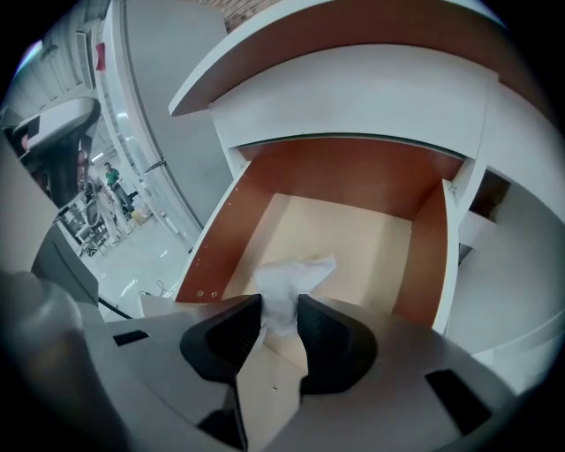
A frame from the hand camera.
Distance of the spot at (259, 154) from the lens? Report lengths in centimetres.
19.2 centimetres

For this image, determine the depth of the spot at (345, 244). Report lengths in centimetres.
19.1 centimetres

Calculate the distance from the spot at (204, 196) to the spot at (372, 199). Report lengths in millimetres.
571 millimetres

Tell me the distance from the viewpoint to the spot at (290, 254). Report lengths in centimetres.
22.0 centimetres

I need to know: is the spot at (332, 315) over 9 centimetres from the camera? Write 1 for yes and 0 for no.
0

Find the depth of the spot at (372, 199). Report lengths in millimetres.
174 millimetres

